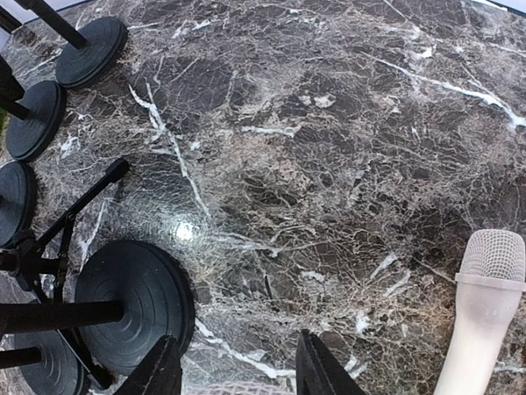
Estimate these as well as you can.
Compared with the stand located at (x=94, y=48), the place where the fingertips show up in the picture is lower.
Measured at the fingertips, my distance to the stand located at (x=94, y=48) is 34.9 centimetres.
